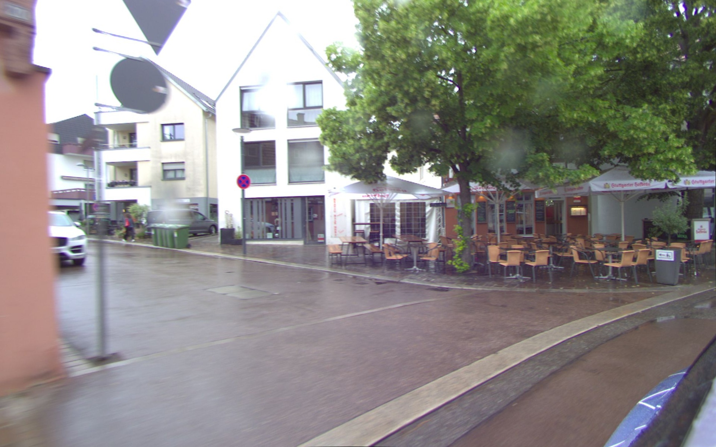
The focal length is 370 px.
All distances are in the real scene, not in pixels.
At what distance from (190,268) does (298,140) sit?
11717 millimetres

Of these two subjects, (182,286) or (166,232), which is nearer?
(182,286)

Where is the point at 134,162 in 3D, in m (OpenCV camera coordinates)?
(-17.47, -4.38, 29.50)

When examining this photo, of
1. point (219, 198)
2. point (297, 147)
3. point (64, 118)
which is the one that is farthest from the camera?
point (64, 118)

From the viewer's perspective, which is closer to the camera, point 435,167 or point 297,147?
point 435,167

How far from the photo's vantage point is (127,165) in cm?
3018

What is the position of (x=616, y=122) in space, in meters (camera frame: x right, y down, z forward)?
(5.93, -2.10, 8.31)

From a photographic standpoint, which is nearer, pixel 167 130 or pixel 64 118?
pixel 167 130

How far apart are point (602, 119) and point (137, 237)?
79.2 ft

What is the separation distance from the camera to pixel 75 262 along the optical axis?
37.3ft

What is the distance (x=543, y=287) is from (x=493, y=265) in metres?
2.98

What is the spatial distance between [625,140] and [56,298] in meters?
12.0

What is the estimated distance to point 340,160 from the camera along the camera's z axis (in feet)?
35.6

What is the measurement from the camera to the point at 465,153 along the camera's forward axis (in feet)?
33.9

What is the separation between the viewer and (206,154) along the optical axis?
27556 millimetres

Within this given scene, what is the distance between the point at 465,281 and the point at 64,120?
52.6m

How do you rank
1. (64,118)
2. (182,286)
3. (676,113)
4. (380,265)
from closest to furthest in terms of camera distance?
(182,286), (676,113), (380,265), (64,118)

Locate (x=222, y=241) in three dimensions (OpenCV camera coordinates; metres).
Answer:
(-6.59, 1.10, 18.69)

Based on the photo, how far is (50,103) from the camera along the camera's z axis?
3328 millimetres

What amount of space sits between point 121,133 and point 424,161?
28780mm

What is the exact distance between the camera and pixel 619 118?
8.44 meters

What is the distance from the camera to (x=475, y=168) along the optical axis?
33.3 feet

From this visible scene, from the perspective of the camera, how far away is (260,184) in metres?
18.9
